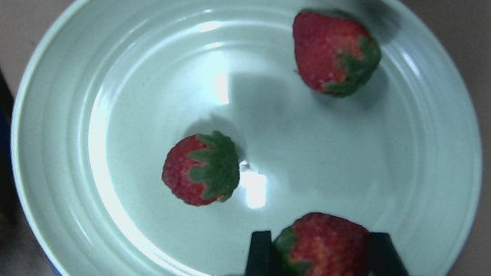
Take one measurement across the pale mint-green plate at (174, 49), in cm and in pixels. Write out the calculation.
True span: about 18.6 cm
Opposite edges: (12, 147), (467, 93)
Span in pixels = sqrt((467 - 12)^2 + (147 - 93)^2) = 458 px
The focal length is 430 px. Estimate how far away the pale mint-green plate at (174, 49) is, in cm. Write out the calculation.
Distance from the camera = focal length * true span / span in pixels = 430 * 18.6 / 458 = 17.5 cm
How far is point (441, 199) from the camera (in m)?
0.193
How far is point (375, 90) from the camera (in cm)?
18.4
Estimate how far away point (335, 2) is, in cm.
16.6
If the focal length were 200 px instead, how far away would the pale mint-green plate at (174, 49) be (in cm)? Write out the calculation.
Distance from the camera = focal length * true span / span in pixels = 200 * 18.6 / 458 = 8.1 cm
